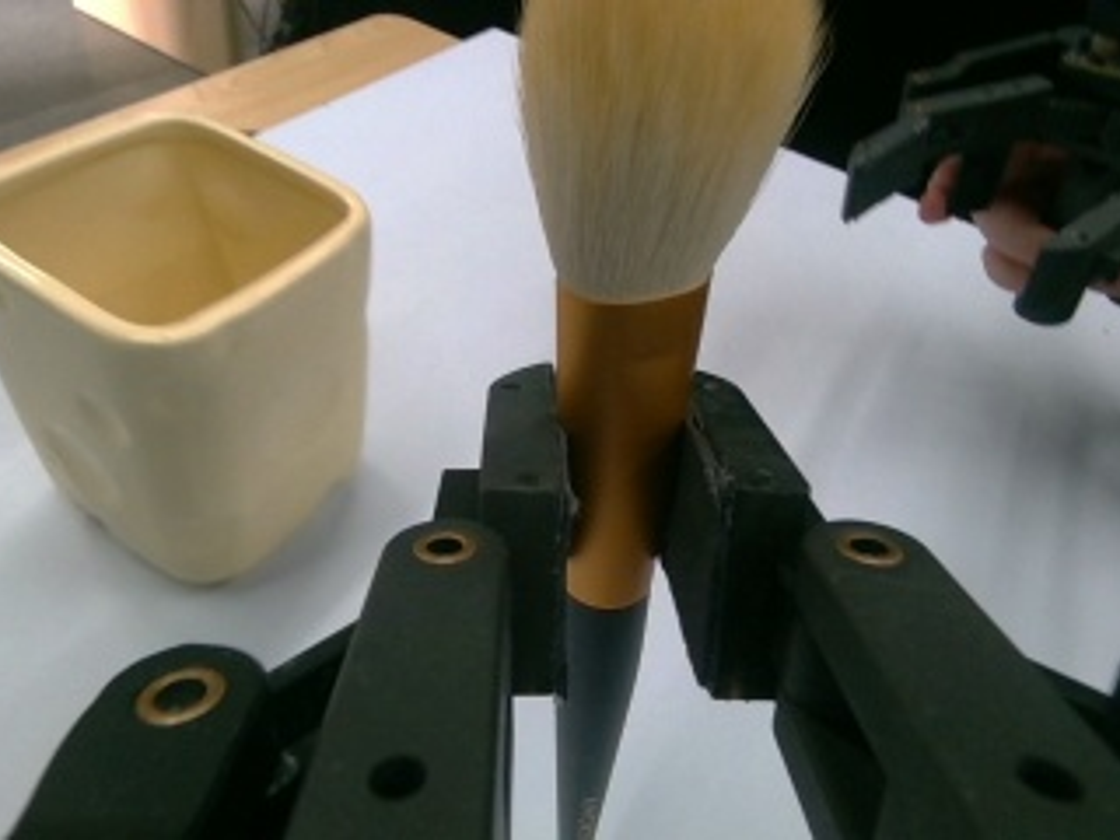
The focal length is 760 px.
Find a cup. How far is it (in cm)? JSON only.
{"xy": [159, 250], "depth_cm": 24.3}
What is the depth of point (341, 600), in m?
0.249
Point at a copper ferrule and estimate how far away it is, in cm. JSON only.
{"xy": [628, 341], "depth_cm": 8.3}
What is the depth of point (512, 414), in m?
0.096
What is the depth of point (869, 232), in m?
0.475
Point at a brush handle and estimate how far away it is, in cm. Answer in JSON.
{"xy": [600, 635], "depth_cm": 11.0}
